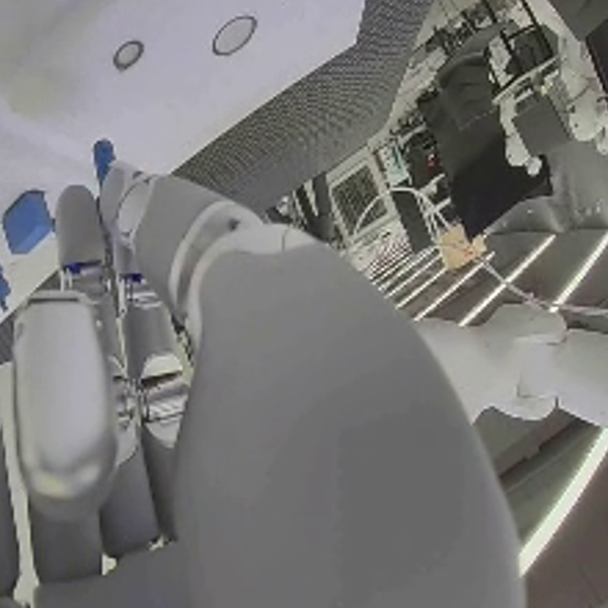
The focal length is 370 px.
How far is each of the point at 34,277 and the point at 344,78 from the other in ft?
0.932

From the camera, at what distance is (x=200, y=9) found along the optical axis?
4.94 inches

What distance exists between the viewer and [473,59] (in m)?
1.657

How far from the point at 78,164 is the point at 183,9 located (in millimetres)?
84

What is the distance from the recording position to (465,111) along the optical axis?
1.753 m

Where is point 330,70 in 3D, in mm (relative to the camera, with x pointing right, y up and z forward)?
(25, 145, 272)

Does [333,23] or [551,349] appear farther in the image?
[551,349]

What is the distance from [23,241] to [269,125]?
0.212 metres

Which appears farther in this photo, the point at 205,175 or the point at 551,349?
the point at 551,349

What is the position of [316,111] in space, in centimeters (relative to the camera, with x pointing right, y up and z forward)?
(1.6, 14.8, 34.5)

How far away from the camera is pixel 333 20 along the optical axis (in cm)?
20.2

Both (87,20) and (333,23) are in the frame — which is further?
(333,23)

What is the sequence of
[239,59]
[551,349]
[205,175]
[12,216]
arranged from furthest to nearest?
1. [551,349]
2. [205,175]
3. [239,59]
4. [12,216]

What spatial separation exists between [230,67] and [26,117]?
0.106 metres

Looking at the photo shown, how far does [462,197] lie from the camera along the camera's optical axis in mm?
2405

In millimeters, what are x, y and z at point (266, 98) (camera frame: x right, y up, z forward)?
(-23, 115, 245)

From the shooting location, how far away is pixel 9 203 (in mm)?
137

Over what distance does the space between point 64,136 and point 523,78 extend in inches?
100.07

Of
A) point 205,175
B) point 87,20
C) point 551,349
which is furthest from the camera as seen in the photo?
point 551,349

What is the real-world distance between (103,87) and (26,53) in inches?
1.62

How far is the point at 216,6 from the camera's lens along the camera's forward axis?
0.428 ft

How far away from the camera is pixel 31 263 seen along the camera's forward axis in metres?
0.197

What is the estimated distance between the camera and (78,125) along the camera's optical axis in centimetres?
13.3
